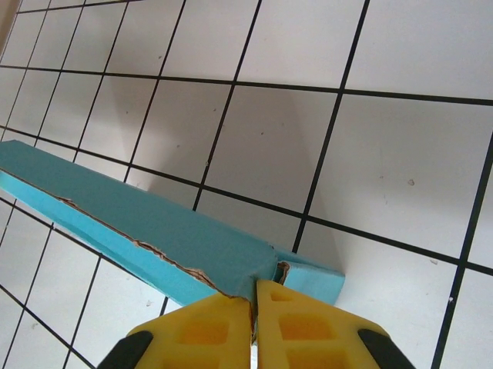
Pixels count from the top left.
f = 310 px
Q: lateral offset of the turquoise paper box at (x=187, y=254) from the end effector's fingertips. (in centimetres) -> Just about 2.1 centimetres to the left.
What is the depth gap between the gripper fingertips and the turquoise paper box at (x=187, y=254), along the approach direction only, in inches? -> That'd be 0.3 inches.
